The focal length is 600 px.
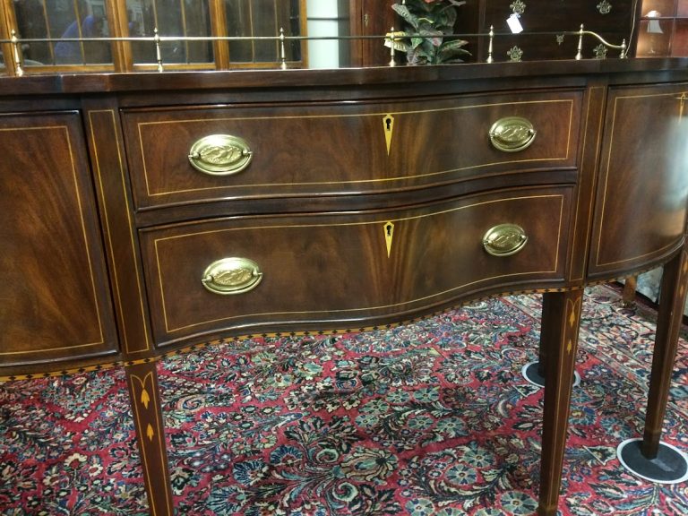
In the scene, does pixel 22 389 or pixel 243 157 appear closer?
pixel 243 157

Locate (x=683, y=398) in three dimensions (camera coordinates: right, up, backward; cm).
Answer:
(94, -39, -165)

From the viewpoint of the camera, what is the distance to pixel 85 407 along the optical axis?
1687mm

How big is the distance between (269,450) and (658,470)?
92 centimetres

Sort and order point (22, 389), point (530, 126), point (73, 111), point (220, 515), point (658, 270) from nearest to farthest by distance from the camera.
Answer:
point (73, 111) → point (530, 126) → point (220, 515) → point (22, 389) → point (658, 270)

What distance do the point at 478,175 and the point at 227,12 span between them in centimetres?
168

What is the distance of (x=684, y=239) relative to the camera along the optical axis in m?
1.24

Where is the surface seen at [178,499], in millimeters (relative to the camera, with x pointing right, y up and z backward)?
(-365, -534, -1317)

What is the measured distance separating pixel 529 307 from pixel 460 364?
1.79ft

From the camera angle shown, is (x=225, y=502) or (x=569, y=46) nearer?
(x=225, y=502)

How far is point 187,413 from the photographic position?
5.35ft

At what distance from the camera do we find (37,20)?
6.68 ft

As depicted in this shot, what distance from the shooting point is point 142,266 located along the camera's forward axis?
79cm

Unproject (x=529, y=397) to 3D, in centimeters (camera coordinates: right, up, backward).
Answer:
(52, -39, -167)

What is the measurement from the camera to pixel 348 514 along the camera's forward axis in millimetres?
1260

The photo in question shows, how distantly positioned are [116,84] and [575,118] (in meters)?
0.69

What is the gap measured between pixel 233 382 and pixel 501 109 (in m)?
1.20

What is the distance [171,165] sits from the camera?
0.77 meters

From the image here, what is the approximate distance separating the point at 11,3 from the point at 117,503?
1646 millimetres

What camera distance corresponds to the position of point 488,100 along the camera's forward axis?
35.4 inches

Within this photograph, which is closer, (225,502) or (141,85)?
(141,85)

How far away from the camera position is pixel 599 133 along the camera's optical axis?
0.97m

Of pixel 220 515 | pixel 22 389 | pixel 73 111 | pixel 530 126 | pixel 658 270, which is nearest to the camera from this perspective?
pixel 73 111
